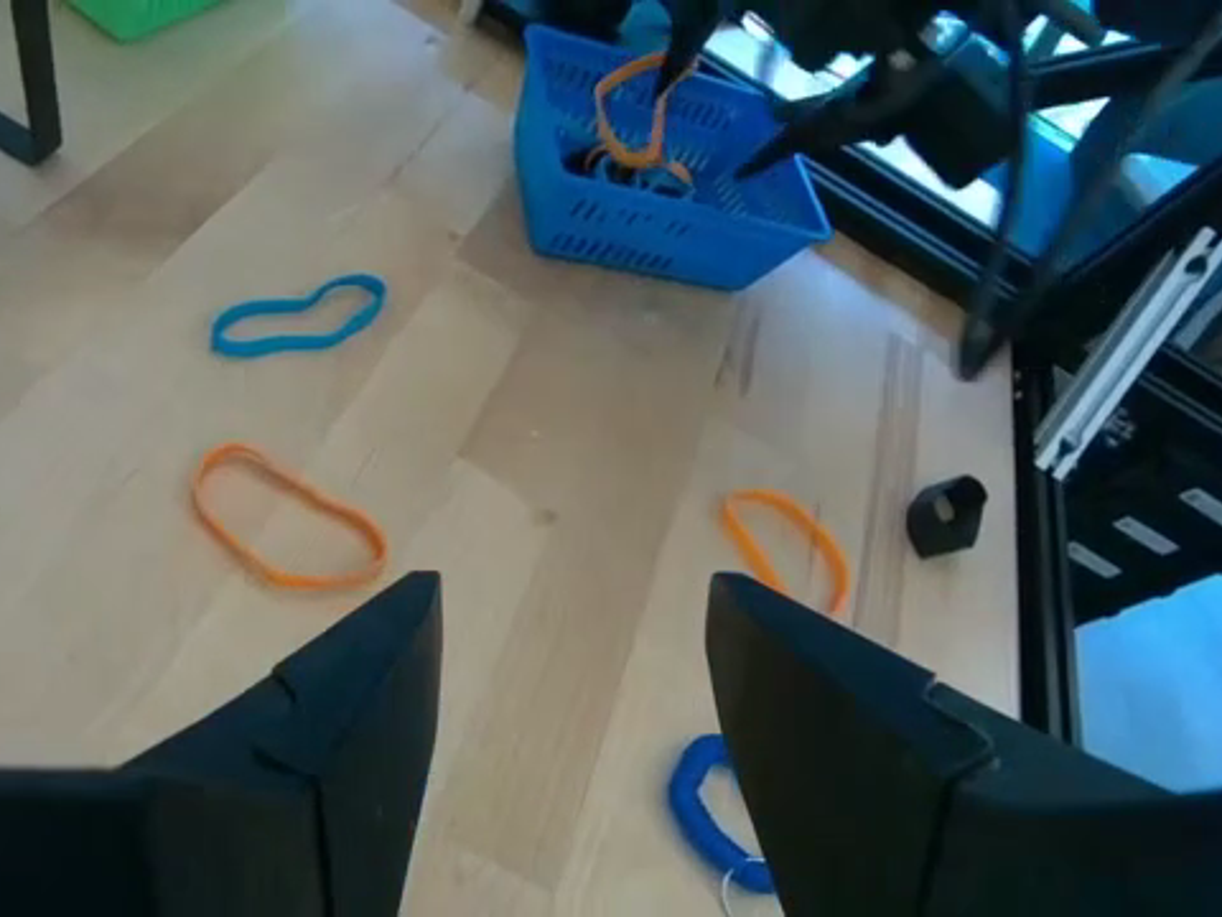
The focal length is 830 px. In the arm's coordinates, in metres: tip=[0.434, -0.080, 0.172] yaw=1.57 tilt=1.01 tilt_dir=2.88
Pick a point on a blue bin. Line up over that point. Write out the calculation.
Blue bin: at (706, 240)
Spot straight below the gripper: (308, 846)
Error right in the picture ≈ 0.147 m
Error up in the picture ≈ 0.274 m
Picture right, in the arm's axes = (cos(yaw), sin(yaw)) = (cos(1.57), sin(1.57)) = (0.001, 1.000)
Picture up, in the arm's axes = (-sin(yaw), cos(yaw)) = (-1.000, 0.001)
Move = error right · picture right + error up · picture up = 0.147 · (0.001, 1.000) + 0.274 · (-1.000, 0.001) = (-0.274, 0.147) m
Target = tip + move = (0.434, -0.080) + (-0.274, 0.147) = (0.160, 0.067) m
Length of the move = √((-0.274)² + 0.147²) = 0.311 m
Lined up before the move (within 0.02 m)? 0.311 ≥ 0.02, so no
